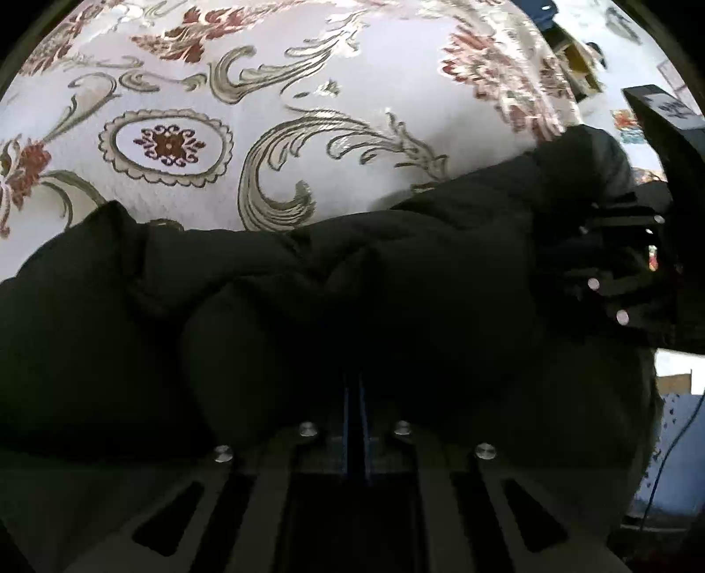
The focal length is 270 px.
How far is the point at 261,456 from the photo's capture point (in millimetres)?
66

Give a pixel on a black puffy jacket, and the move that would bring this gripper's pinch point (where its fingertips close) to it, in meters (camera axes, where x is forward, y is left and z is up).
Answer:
[287,318], offset (-0.041, 0.020, 0.031)

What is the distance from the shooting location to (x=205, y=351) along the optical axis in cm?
7.8

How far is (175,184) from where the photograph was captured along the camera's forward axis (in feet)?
0.35

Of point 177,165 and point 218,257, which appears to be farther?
point 177,165

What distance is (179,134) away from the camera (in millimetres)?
108

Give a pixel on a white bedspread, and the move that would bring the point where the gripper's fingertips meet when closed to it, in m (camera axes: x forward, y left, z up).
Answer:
(308, 74), offset (-0.020, 0.023, 0.165)

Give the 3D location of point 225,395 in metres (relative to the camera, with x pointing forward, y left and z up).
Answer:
(0.081, 0.041, -0.030)

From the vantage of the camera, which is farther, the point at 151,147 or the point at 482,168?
the point at 482,168

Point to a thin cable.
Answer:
[667, 454]

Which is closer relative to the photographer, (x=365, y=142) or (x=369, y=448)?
(x=369, y=448)

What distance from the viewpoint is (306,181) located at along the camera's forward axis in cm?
12.8

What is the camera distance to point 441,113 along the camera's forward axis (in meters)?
0.12

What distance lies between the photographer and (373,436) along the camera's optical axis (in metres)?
0.07

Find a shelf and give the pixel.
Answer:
(573,57)

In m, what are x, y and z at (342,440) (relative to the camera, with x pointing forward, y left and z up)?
(0.073, 0.002, -0.040)

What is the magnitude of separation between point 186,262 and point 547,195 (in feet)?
0.61

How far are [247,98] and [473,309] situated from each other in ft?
0.54

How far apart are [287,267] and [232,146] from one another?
8.9 centimetres

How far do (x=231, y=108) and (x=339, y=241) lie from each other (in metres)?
0.12

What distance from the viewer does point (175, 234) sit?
0.279 ft
